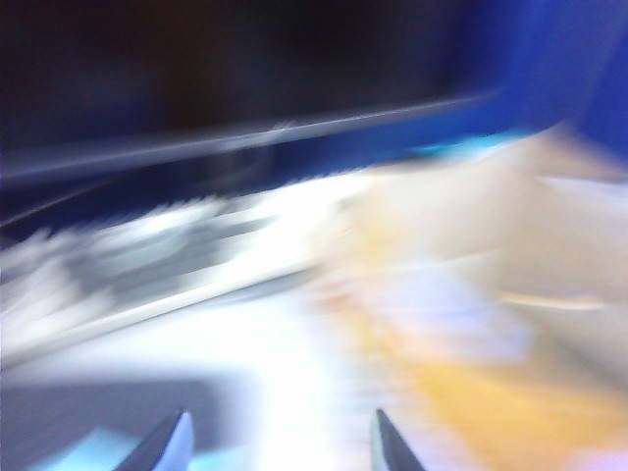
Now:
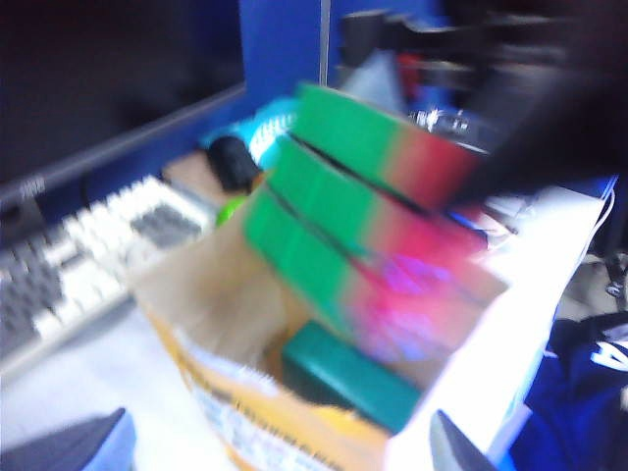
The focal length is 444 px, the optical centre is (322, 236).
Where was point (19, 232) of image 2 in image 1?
[195, 188]
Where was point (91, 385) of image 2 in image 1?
[215, 340]
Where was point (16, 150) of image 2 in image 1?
[214, 101]
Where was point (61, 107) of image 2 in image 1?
[261, 70]
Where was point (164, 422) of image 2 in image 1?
[270, 400]
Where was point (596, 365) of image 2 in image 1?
out of view
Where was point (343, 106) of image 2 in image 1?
moved
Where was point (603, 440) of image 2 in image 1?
out of view
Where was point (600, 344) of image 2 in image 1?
out of view
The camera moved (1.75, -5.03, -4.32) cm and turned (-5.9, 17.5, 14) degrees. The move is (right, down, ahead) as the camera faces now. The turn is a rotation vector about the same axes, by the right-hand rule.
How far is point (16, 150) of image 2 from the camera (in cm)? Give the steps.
Match in image 1: (214, 101)
Lens distortion: small
Without the rotation = (214, 101) rotated by (5.9, -17.5, -14) degrees = (3, 80)
Shift in y = 80 − 150 = -70 px
Pixels from centre = 80 − 236 = -156 px
Depth = (focal length × move down − pixels from centre × move ahead) ÷ shift = (444 × (-5.03) − (-156) × (-4.32)) ÷ (-70) = (-2233.32 − 673.92) ÷ (-70) = -2907.24 ÷ (-70) = 41.5 cm
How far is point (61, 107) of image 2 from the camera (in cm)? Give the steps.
Match in image 1: (261, 70)
Lens distortion: small
Without the rotation = (261, 70) rotated by (5.9, -17.5, -14) degrees = (53, 35)
Shift in y = 35 − 107 = -72 px
Pixels from centre = 35 − 236 = -201 px
Depth = (focal length × move down − pixels from centre × move ahead) ÷ shift = (444 × (-5.03) − (-201) × (-4.32)) ÷ (-72) = (-2233.32 − 868.32) ÷ (-72) = -3101.64 ÷ (-72) = 43.1 cm
